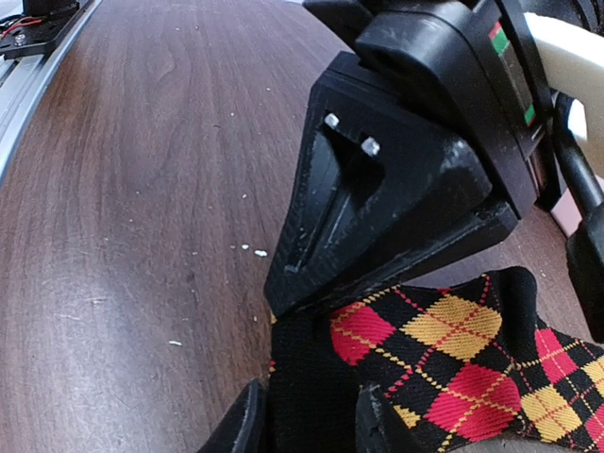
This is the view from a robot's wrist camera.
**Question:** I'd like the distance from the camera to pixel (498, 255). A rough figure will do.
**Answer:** Around 18 cm

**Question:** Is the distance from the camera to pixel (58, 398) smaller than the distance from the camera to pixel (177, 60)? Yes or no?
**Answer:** Yes

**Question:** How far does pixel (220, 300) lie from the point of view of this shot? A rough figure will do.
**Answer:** Around 11 cm

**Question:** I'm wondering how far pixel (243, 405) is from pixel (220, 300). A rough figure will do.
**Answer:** Around 5 cm

